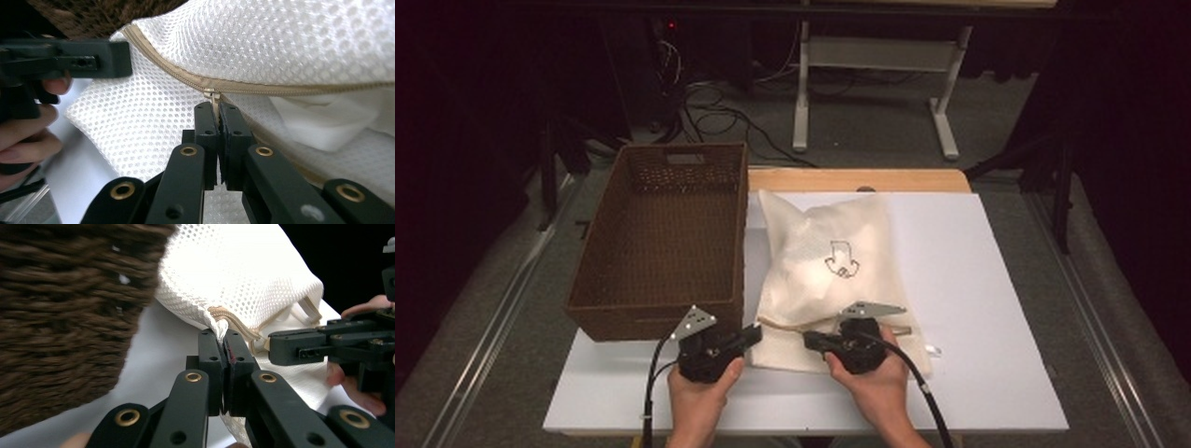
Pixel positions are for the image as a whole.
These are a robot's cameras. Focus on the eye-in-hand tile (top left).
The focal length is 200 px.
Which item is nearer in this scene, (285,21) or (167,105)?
(285,21)

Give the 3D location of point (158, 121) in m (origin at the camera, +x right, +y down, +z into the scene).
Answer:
(-0.026, 0.007, 0.136)

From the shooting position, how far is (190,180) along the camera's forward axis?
58 mm

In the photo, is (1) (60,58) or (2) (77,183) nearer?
(1) (60,58)

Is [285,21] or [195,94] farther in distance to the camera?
[195,94]

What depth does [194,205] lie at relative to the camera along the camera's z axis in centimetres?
4.9

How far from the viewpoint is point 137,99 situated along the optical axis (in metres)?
0.15

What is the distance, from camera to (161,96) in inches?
5.58

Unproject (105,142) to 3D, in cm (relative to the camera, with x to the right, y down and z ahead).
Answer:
(-6.4, 2.1, 14.0)

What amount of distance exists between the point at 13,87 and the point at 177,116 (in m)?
0.10

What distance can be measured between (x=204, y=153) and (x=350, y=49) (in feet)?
0.22

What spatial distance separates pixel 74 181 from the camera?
18.7 centimetres

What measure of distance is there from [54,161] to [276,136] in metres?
0.22

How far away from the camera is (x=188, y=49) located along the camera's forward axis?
4.76 inches

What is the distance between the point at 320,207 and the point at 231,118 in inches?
1.92

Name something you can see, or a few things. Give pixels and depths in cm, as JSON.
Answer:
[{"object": "tan zipper", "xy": [298, 87], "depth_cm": 8.6}]

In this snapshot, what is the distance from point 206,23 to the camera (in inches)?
4.68

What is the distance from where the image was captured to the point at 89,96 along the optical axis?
154mm
